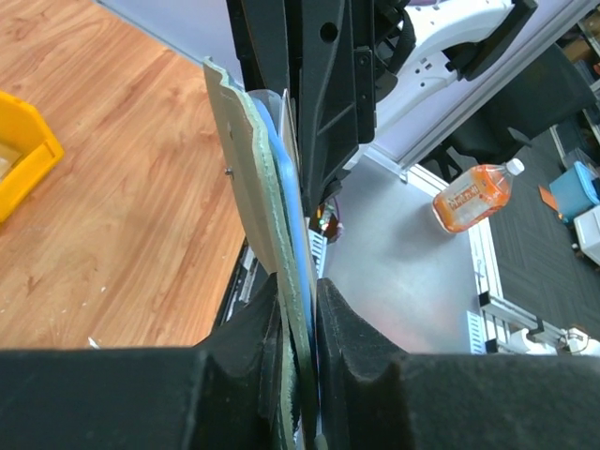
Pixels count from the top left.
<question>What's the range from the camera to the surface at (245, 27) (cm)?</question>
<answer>Depth: 19.7 cm.</answer>
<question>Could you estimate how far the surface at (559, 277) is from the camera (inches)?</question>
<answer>Depth: 117.7 in.</answer>
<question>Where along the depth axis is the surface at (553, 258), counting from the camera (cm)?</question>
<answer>Roughly 310.6 cm.</answer>
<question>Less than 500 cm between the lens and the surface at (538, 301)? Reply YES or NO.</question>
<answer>YES</answer>
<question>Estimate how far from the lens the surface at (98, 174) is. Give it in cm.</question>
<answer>Its depth is about 54.6 cm.</answer>
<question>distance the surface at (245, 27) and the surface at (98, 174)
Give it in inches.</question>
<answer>Roughly 16.8 in.</answer>
